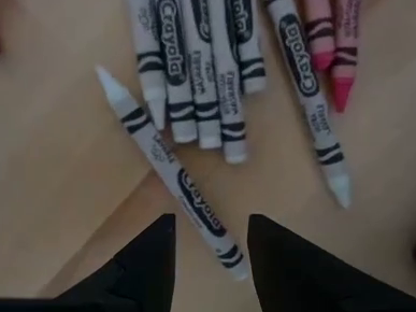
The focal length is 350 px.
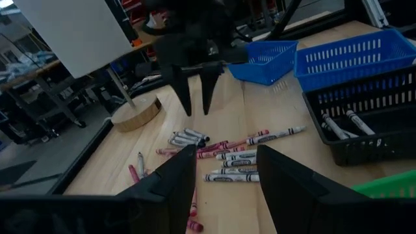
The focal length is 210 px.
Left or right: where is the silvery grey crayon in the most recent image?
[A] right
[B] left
[A]
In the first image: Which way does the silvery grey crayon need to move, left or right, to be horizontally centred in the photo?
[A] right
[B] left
[A]
